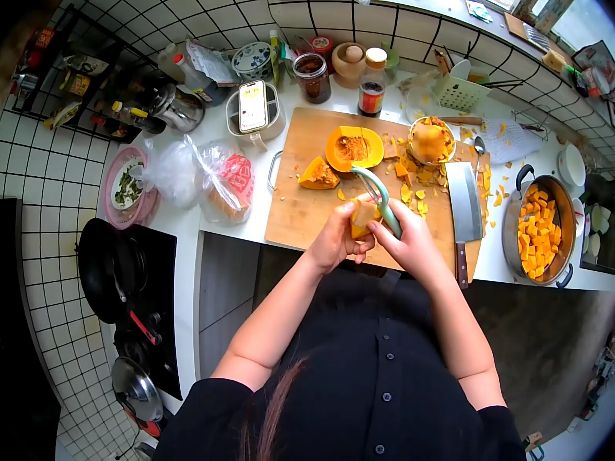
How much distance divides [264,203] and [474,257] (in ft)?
1.874

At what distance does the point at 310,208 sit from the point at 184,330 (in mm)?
579

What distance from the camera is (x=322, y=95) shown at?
0.549 m

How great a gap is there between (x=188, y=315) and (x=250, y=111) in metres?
0.637

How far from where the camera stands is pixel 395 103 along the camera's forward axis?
0.550 m

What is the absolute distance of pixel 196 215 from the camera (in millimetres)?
652

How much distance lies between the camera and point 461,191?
501mm

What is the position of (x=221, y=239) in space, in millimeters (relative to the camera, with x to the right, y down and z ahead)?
(-317, 35, 836)

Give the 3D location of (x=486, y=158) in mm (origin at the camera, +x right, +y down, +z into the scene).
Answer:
(486, -194, 485)

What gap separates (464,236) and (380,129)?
346 mm

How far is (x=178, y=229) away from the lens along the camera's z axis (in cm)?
66.6

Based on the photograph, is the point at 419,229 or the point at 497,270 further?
the point at 497,270

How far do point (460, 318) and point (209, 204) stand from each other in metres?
0.565

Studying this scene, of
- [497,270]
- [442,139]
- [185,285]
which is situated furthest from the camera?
[185,285]

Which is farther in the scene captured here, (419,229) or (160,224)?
(160,224)

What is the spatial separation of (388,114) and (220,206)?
1.636 ft

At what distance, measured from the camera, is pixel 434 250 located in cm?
28.0

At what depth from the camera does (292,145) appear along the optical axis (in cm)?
57.0

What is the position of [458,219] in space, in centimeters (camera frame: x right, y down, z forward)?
(37.5, -2.6, 50.3)

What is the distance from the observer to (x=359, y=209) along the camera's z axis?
0.313m

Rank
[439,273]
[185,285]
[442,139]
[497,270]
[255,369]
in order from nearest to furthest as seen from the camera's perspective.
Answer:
[439,273], [255,369], [442,139], [497,270], [185,285]

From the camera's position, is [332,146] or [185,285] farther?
[185,285]

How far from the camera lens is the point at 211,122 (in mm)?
641
